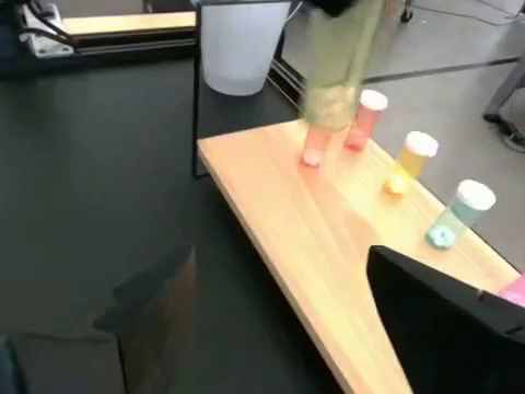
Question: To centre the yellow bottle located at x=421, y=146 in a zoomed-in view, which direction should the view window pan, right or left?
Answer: Right

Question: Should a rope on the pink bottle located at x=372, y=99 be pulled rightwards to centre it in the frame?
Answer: No

